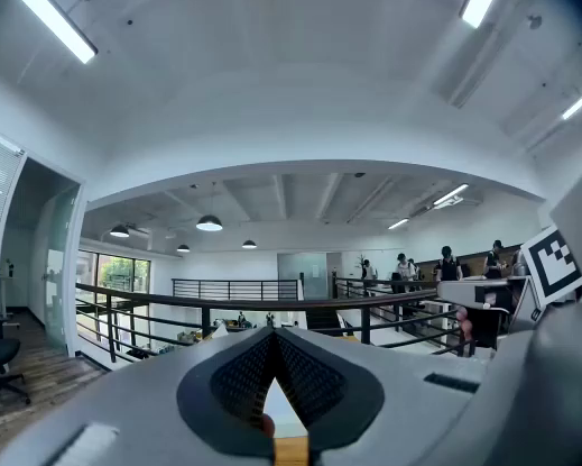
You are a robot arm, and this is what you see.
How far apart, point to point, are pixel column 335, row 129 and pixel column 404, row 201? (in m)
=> Roughly 5.098 m in a straight line.
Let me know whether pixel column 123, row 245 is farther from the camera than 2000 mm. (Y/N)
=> Y.
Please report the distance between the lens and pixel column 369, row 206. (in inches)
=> The depth is 227.1 in.
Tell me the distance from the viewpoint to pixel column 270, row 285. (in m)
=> Its depth is about 7.144 m.
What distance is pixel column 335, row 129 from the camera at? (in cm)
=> 151.2 cm or so.
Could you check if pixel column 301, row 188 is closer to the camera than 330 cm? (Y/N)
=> N.
